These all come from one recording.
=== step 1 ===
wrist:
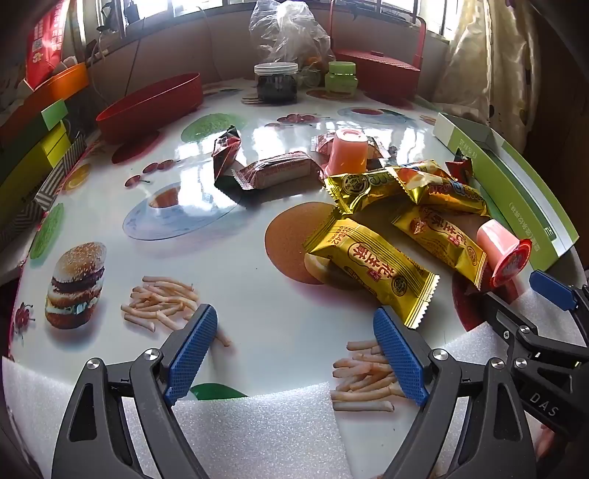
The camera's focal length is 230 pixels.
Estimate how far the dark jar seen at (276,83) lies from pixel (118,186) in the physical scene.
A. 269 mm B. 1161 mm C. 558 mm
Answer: A
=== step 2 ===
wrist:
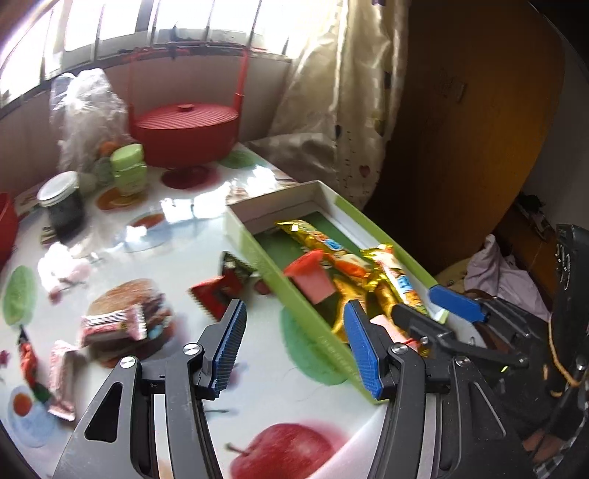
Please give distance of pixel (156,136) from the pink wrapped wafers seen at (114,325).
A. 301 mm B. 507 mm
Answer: A
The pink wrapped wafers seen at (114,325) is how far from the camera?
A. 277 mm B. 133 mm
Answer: B
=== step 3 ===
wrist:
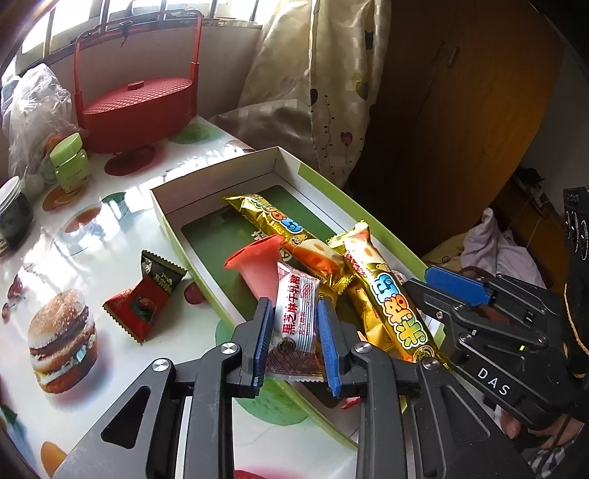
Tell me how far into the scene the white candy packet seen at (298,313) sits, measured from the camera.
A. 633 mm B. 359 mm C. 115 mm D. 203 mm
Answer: C
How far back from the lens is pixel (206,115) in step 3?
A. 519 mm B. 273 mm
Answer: A
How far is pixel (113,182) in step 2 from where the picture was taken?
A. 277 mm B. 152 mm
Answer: A
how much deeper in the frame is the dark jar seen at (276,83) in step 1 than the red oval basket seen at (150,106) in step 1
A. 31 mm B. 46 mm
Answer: B
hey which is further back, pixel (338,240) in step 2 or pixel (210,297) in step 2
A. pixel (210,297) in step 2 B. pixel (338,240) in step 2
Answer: B
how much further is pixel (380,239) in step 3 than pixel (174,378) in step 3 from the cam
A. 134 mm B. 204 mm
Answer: A
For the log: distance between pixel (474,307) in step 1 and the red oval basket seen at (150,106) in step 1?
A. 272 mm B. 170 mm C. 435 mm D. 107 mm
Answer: C
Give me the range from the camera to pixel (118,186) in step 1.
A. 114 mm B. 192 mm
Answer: B
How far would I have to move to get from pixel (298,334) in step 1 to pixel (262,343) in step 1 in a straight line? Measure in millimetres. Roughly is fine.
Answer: 20 mm
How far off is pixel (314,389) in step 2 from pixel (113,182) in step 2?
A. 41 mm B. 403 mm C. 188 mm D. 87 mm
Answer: B
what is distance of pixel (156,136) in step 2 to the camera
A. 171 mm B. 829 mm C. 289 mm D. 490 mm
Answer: C
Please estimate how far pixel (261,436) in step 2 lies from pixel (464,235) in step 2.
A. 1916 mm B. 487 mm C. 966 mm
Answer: C
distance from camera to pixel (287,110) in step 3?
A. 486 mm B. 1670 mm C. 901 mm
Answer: A
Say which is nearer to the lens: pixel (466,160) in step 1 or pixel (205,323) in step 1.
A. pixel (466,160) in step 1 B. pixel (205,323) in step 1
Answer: B
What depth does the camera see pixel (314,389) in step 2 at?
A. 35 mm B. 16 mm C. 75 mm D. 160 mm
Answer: D
